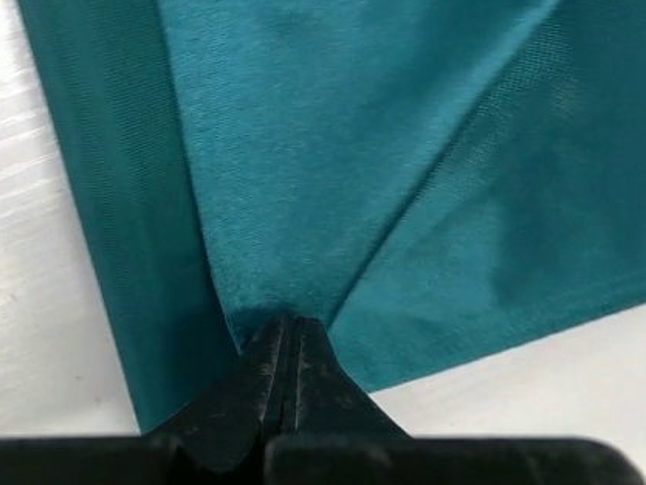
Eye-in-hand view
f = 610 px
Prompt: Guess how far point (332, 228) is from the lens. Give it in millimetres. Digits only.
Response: 153

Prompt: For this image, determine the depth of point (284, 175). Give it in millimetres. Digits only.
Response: 145

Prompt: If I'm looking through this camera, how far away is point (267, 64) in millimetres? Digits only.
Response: 136

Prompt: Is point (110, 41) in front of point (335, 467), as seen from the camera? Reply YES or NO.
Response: NO

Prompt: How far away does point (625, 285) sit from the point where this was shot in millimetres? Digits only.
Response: 194

